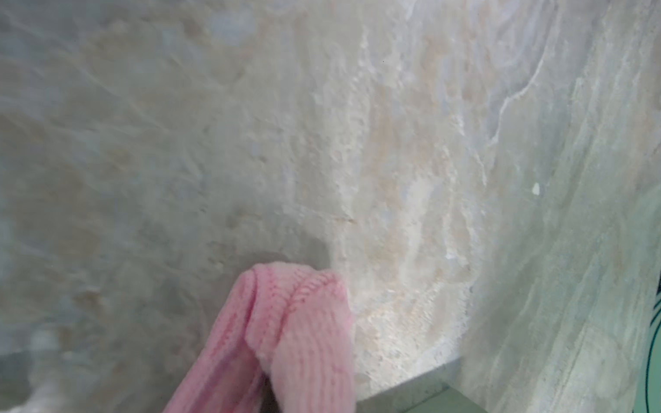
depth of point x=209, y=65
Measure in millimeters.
80 mm
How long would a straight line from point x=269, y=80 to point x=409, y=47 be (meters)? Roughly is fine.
0.06 m
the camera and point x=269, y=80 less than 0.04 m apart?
no
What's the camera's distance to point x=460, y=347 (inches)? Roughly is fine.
6 in
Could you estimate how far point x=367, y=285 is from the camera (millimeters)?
121 mm
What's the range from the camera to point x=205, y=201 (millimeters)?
83 mm
